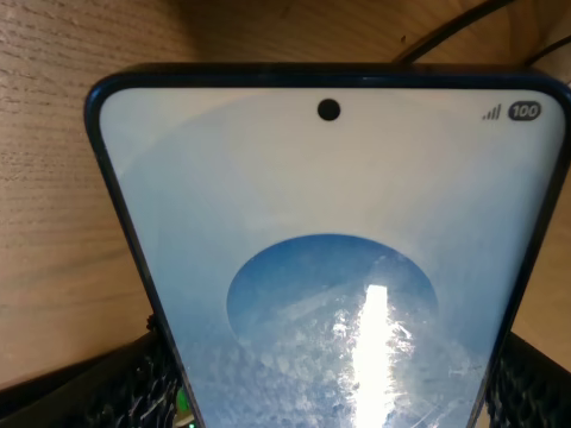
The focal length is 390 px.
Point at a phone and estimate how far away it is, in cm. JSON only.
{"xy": [336, 190], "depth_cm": 6.6}
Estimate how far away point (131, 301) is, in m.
0.27
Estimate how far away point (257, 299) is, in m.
0.08
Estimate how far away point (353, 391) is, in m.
0.09
